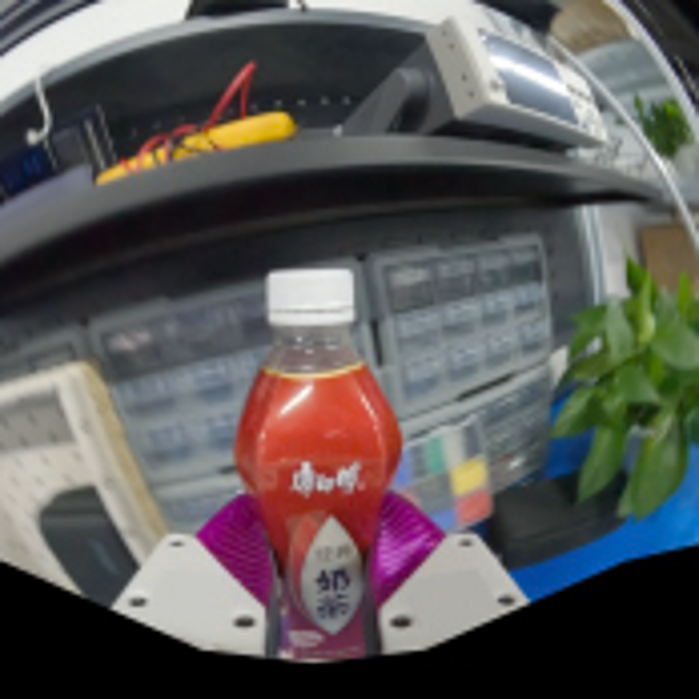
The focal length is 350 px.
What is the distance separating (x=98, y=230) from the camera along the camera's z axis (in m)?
0.180

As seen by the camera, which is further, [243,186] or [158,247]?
[158,247]

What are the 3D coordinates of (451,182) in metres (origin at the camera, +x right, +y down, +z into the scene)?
(0.105, -0.164, 0.311)

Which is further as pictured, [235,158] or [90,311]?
[90,311]

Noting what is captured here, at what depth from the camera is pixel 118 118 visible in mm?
331

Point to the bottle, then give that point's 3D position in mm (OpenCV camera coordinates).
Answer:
[311, 459], at (-10, 31, 96)

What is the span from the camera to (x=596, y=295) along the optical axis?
2.388ft

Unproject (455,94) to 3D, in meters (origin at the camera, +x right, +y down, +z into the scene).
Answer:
(0.084, -0.186, 0.198)

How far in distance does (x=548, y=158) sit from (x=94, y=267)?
1.700 ft

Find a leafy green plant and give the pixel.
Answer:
(652, 387)

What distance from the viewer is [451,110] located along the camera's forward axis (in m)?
0.209

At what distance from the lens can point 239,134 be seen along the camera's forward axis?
216 mm

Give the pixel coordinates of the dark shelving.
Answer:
(106,239)

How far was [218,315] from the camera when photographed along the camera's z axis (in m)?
0.317

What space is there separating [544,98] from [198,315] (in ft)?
1.224

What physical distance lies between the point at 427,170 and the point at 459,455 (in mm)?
299

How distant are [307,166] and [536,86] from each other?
0.694 ft

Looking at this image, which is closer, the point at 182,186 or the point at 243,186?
the point at 182,186

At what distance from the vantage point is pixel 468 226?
574 millimetres

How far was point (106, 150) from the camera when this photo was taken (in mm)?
294
